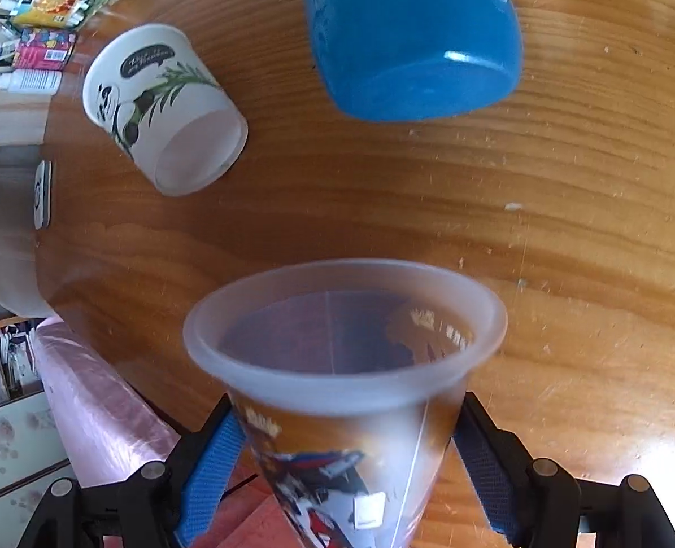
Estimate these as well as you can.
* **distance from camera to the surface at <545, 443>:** 11.8 cm
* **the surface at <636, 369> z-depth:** 9.7 cm
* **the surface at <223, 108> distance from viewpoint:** 13.8 cm
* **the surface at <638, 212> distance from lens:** 9.3 cm
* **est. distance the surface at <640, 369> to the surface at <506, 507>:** 9.1 cm
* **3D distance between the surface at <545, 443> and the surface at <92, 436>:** 133.6 cm
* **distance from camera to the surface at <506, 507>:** 6.0 cm
